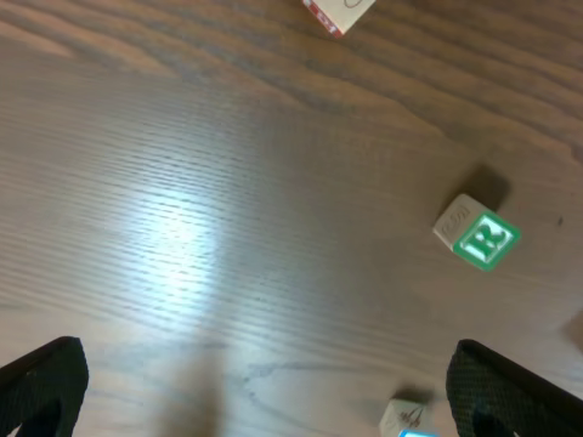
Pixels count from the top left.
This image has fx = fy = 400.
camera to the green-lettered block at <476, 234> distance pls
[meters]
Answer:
0.226
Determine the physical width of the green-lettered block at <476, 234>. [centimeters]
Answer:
4.1
